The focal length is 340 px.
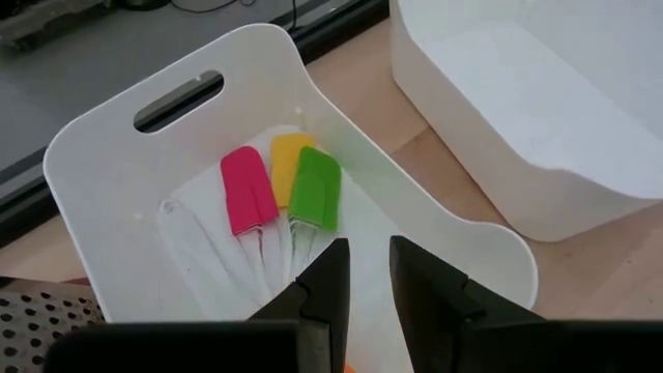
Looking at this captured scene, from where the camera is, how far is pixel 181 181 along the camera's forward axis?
0.736 ft

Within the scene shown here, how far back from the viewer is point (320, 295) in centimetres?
6.7

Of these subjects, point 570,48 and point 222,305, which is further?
point 570,48

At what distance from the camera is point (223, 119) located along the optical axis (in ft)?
0.709

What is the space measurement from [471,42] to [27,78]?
203.1 centimetres

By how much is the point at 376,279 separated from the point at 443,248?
0.044 meters

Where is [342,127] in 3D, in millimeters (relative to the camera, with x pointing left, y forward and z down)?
(-4, 191, -35)

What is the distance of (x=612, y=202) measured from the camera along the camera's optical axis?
0.136 meters

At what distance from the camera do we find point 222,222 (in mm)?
214

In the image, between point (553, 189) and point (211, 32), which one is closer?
point (553, 189)

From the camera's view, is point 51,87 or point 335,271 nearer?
point 335,271

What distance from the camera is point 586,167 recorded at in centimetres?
21.7

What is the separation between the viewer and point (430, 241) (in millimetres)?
185

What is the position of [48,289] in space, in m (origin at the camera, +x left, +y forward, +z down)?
(0.127, 0.147, 0.044)

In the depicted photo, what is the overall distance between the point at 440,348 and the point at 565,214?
0.135 meters

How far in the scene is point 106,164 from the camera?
17.8 centimetres

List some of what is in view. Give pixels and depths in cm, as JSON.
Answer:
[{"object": "white bin", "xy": [105, 155], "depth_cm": 17.6}]

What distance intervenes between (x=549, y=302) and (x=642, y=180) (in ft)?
0.345
